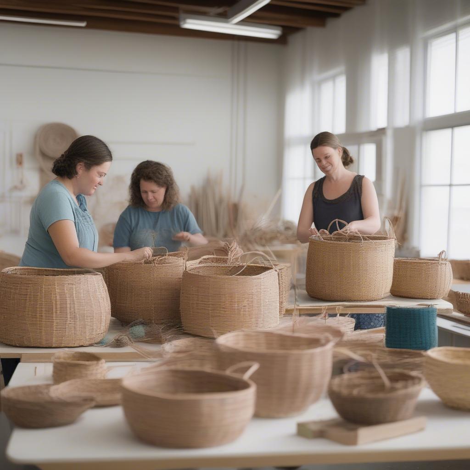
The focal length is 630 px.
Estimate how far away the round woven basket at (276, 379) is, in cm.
142.7
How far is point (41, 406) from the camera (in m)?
1.38
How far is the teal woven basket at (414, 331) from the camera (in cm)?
196.2
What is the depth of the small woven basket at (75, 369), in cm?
171.0
